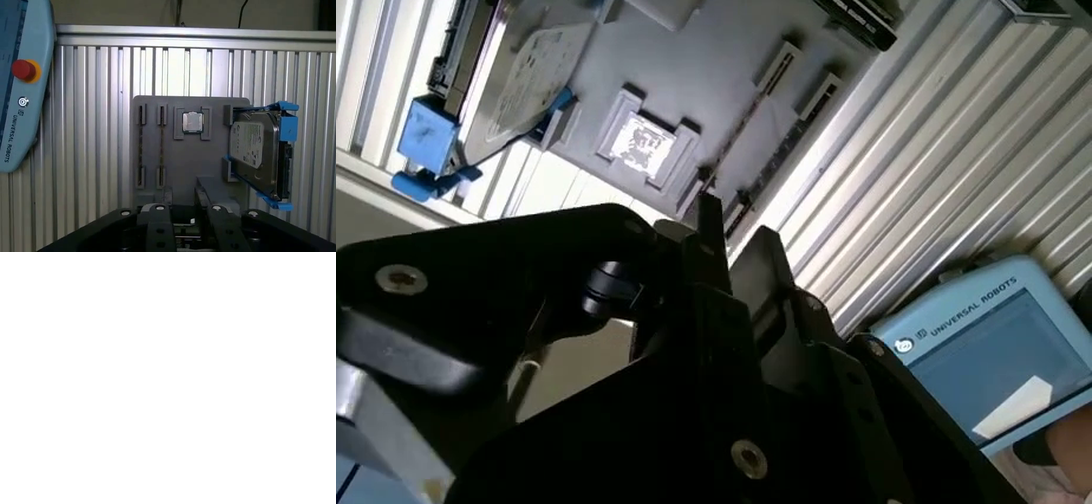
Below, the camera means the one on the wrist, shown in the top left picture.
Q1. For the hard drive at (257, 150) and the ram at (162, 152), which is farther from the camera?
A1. ram

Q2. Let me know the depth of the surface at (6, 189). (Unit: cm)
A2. 37.4

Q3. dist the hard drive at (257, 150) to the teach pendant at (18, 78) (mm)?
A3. 356

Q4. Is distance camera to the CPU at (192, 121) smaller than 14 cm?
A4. No.

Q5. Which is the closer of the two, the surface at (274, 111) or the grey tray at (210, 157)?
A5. surface at (274, 111)

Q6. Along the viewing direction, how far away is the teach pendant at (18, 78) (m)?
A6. 0.308

